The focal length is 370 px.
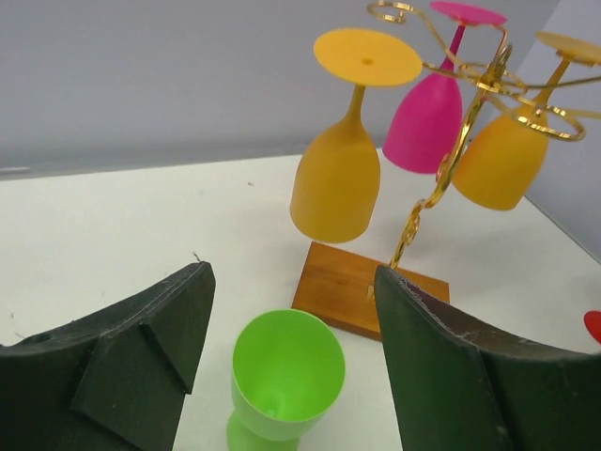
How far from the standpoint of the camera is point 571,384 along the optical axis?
42 mm

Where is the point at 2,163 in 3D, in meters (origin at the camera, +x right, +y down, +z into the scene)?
(-0.467, -0.102, 0.562)

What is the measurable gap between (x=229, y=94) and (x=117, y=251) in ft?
1.050

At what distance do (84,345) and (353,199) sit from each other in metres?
0.268

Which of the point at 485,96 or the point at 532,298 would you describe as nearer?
the point at 485,96

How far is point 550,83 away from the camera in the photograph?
34.2cm

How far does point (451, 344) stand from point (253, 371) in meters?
0.279

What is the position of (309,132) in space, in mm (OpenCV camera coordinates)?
(10, -200, 759)

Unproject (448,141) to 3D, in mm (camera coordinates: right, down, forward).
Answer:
(166, -101, 423)

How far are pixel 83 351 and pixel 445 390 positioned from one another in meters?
0.068

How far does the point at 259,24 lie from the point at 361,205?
39.5 cm

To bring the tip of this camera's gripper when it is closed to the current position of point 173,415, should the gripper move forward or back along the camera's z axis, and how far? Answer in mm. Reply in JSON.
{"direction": "back", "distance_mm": 44}

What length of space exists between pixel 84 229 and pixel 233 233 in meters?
0.203

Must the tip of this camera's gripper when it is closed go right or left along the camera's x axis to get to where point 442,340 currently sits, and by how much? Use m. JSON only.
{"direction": "right", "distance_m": 0.033}

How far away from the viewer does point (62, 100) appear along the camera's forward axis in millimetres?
532

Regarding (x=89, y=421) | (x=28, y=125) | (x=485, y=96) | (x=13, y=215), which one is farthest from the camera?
(x=28, y=125)

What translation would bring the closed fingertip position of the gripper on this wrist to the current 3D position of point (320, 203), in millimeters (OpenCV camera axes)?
(19, -38, 171)

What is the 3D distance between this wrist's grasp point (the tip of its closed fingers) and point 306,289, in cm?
34.3

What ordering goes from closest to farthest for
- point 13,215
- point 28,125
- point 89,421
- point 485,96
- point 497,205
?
1. point 89,421
2. point 485,96
3. point 497,205
4. point 13,215
5. point 28,125

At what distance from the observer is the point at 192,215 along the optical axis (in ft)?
1.848

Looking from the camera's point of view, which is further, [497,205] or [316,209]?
[497,205]

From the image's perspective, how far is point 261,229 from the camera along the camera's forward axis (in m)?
0.571

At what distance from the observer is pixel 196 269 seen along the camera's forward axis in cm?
13.1

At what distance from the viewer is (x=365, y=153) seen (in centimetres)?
30.0

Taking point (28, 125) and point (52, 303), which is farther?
point (28, 125)

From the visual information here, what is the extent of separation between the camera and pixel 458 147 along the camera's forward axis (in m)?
0.322

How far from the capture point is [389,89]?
0.752 m
